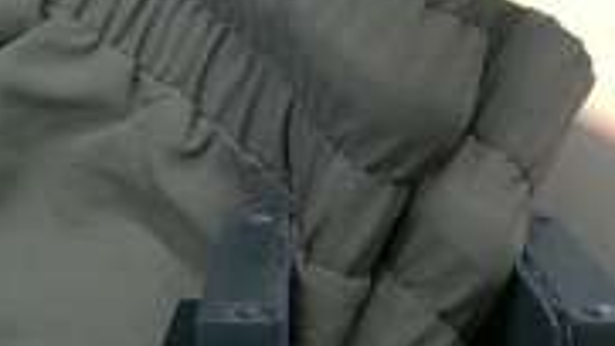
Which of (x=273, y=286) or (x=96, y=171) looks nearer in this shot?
(x=273, y=286)

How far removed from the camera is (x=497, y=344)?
0.280 feet

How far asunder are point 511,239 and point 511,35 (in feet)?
0.08

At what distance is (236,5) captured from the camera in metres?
0.10

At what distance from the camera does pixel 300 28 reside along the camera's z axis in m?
0.09

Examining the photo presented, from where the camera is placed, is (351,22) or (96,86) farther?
(96,86)

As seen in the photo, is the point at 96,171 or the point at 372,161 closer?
the point at 372,161

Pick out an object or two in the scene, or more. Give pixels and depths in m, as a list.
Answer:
- waistband (191, 25): 0.103 m

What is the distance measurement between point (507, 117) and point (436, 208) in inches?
0.53

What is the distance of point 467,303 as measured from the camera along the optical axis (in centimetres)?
8.2

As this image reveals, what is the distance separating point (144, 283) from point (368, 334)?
3.7cm

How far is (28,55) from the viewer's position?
114 mm

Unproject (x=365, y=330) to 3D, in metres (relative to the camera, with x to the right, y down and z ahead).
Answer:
(0.007, 0.018, 0.085)

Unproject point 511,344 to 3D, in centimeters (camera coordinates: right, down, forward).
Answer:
(2.3, 1.9, 8.2)

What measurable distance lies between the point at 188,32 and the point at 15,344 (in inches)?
2.02

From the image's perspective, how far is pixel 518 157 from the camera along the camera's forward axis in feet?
0.28

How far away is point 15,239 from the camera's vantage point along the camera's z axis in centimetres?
11.5

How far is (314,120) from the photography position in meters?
0.09
